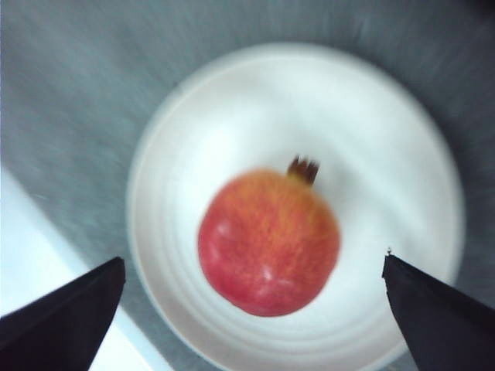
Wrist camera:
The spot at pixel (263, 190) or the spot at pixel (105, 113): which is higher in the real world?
the spot at pixel (263, 190)
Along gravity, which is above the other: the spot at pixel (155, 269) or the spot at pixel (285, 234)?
the spot at pixel (285, 234)
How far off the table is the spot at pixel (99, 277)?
14.0 cm
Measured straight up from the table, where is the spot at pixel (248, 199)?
6.8 cm
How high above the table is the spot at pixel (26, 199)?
0.0 cm
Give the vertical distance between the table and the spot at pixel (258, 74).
1.7 cm
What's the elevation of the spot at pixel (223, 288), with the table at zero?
7.4 cm
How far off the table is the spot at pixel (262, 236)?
7.6 cm
